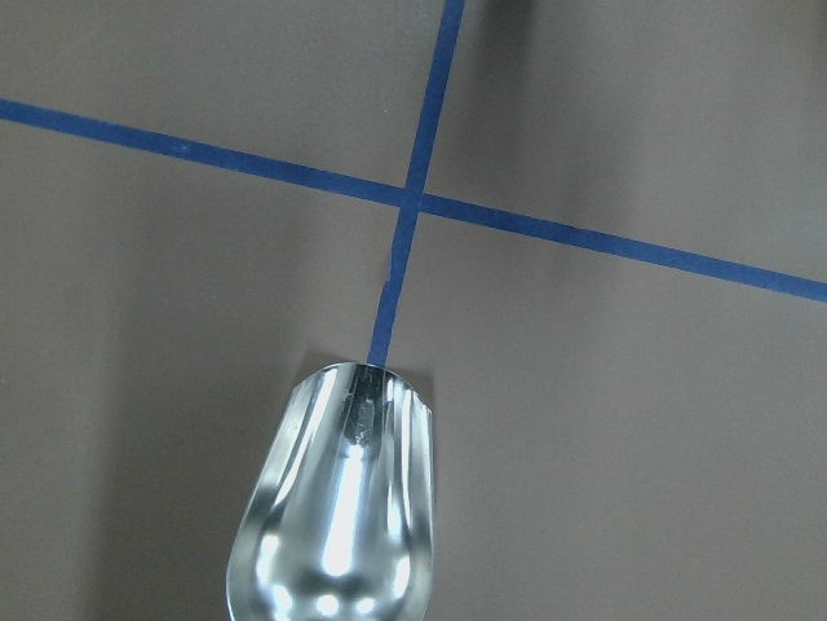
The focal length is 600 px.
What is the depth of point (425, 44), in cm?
30.7
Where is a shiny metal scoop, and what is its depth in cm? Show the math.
Position in the image: (334, 544)
Edge pixels: (253, 492), (432, 492)
Apparent size = 432 − 253 = 179 px
True size ≈ 9.0 cm
Distance from the camera = focal length × true size ÷ apparent size = 600 × 9.0 ÷ 179 = 30.2 cm
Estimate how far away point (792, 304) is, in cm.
32.8
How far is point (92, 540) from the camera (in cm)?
31.8
